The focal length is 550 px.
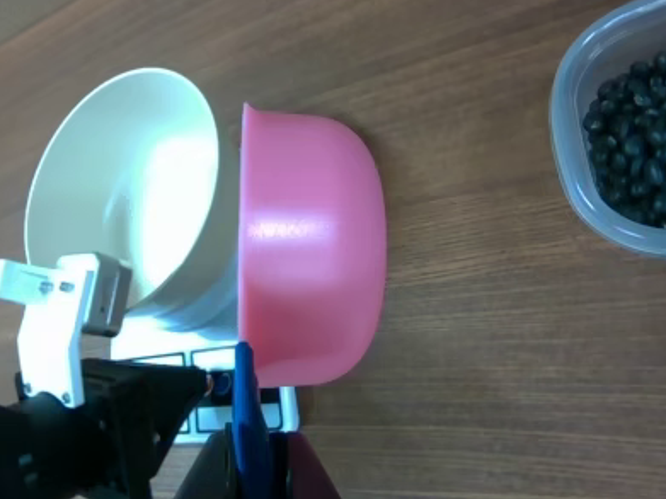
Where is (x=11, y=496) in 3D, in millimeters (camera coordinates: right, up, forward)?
(-141, -109, 224)

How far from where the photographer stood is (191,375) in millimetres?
337

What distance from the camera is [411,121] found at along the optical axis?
0.38 m

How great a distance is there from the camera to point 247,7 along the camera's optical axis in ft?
1.54

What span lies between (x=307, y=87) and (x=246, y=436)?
37.3cm

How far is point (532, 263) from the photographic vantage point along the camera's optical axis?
32.3 cm

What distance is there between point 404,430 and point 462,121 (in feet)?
0.63

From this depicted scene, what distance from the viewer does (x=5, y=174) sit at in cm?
56.8

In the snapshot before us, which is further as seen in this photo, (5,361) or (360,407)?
(5,361)

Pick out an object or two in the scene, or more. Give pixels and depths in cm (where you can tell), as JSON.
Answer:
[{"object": "clear plastic tub", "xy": [590, 181]}, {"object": "pink scoop", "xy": [307, 242]}, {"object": "bowl", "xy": [130, 189], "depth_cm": 40.6}]

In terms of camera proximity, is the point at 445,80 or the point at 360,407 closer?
the point at 360,407

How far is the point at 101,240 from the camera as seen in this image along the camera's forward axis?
39.7 centimetres

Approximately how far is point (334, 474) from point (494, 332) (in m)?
0.13

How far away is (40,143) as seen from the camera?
0.55 metres

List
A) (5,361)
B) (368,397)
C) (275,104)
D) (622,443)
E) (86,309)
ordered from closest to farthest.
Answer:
1. (86,309)
2. (622,443)
3. (368,397)
4. (275,104)
5. (5,361)

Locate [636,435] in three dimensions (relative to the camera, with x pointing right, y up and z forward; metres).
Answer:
(0.144, -0.089, 0.284)

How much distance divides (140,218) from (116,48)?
23.2 centimetres

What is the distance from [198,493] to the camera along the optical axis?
0.219ft
